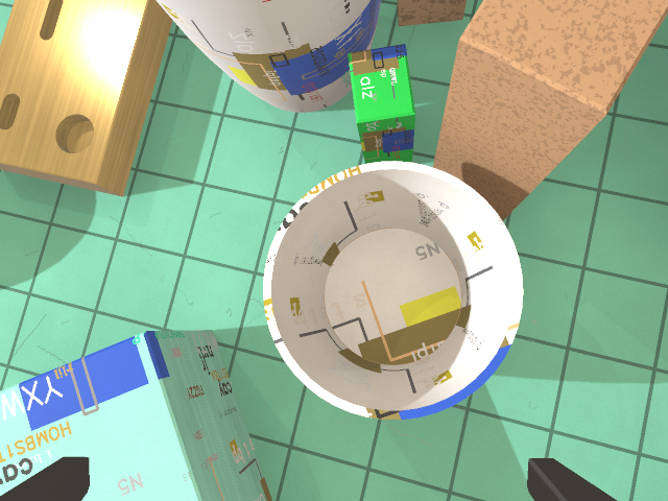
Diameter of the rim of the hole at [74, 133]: 1.6 centimeters
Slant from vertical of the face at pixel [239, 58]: 3 deg
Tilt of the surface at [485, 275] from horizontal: 78 deg
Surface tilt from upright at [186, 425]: 0 deg
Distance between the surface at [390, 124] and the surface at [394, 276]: 6.1 centimeters
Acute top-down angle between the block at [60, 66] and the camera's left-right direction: 77 deg
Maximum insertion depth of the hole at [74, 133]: 0.7 centimeters
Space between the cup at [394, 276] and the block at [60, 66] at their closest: 8.9 centimeters
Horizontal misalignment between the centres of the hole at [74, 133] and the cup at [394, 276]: 14.1 centimeters
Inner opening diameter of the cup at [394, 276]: 7.2 centimeters
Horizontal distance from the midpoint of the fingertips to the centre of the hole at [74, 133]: 15.2 centimeters
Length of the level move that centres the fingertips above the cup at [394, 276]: 4.6 centimeters
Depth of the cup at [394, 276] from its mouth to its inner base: 4.9 centimeters
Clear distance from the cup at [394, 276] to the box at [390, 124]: 1.4 centimeters
